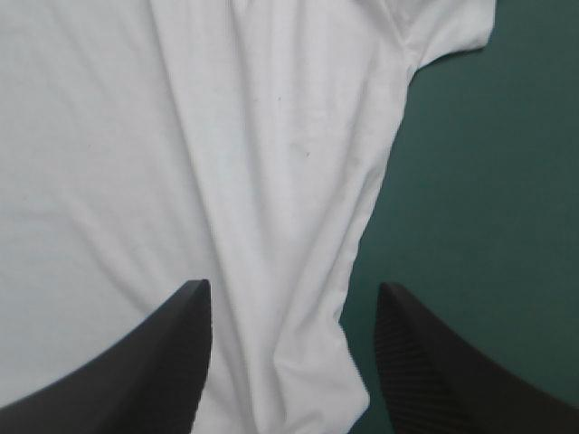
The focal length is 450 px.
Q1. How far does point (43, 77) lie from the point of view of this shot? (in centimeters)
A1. 39.8

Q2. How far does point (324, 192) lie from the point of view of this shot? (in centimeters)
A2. 34.4

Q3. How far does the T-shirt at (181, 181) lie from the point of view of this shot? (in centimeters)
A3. 35.7

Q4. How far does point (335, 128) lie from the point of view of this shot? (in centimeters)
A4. 35.6

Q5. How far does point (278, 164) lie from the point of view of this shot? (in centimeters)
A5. 35.2

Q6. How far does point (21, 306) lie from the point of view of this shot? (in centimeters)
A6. 35.5

